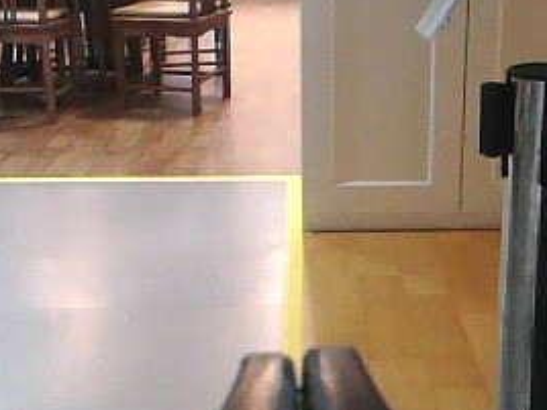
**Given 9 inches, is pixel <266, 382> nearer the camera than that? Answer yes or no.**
Yes

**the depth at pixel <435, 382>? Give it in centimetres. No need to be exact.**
260 centimetres

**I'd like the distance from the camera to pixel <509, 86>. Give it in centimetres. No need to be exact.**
102 centimetres

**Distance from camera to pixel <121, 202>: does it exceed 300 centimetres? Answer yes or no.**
Yes

